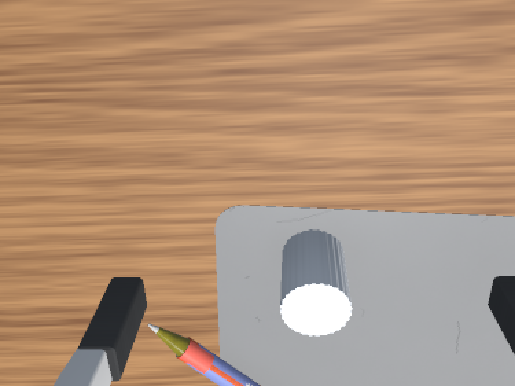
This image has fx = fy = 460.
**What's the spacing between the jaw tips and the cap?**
16 mm

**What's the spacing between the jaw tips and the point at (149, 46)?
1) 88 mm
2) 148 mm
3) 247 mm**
1

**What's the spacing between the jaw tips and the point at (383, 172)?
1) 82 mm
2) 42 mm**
2

